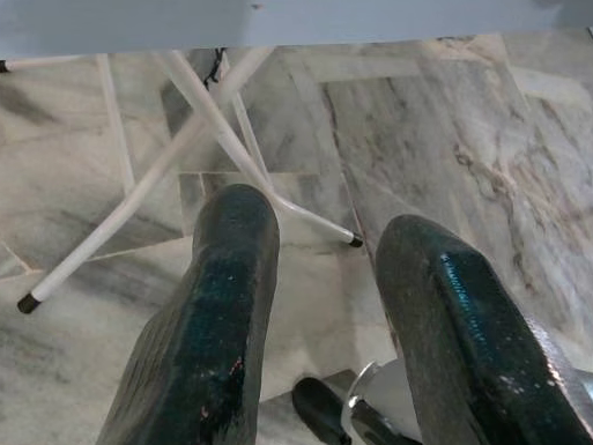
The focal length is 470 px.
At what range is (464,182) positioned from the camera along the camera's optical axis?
1101 mm

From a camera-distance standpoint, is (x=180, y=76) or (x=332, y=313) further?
(x=332, y=313)

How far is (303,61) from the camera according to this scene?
3.561 ft

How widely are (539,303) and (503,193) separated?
10.48 inches

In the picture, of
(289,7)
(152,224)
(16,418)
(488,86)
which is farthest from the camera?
(488,86)

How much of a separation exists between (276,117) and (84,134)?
384 millimetres

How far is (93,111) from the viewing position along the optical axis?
88.7 cm

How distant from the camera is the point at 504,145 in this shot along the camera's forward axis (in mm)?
1190

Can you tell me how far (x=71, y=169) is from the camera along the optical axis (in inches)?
32.97

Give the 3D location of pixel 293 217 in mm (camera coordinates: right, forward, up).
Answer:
(-7, 884, 9)

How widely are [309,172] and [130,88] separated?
39.6 cm

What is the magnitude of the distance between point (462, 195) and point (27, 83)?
946mm

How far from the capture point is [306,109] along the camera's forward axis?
1.034 meters

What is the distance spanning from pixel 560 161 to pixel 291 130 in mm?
746

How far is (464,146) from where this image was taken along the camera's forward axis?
1.143 metres

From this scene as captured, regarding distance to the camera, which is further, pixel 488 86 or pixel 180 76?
pixel 488 86

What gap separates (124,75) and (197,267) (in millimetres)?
964

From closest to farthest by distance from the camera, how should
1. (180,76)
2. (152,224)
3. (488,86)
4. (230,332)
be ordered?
(230,332)
(180,76)
(152,224)
(488,86)

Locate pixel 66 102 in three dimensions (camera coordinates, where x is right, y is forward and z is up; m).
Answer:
(-0.440, 0.883, 0.230)

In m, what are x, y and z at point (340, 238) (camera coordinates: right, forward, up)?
(0.084, 0.908, -0.031)

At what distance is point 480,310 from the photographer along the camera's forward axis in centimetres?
6.5

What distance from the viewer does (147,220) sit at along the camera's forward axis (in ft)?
2.716
